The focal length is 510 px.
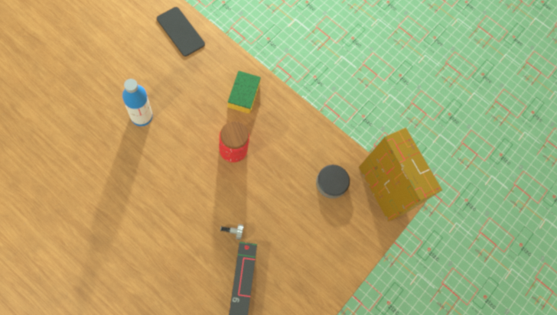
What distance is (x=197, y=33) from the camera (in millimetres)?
1452

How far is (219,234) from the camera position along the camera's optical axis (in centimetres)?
128.2

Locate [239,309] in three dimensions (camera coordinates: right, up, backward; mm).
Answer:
(-92, -354, -1191)

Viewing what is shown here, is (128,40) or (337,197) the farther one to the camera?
(128,40)

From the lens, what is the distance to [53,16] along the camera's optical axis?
142.7 centimetres

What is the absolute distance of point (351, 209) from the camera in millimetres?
1342

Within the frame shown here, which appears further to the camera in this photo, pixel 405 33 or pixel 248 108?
pixel 405 33

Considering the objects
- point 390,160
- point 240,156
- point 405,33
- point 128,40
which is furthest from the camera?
point 405,33

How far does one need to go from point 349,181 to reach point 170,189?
1.515 ft

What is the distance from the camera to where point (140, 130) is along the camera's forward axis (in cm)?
134.7

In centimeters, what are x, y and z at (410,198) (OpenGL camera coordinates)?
(29.9, -9.3, -117.0)

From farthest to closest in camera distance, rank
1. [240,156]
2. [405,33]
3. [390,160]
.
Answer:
1. [405,33]
2. [240,156]
3. [390,160]

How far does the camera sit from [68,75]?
137.4 cm

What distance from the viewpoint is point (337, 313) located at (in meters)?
1.253

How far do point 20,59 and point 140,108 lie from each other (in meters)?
0.411

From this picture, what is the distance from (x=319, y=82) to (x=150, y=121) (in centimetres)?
123.1

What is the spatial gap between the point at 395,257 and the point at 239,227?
3.756ft

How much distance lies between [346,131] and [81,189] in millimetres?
1371

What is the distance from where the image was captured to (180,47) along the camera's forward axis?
143.1 cm

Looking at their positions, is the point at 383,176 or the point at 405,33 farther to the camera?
the point at 405,33

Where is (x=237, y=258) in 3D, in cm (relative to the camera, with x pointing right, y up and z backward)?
(-9.8, -24.4, -122.8)

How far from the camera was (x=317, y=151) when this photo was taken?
138.4cm

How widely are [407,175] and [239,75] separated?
53.5 cm
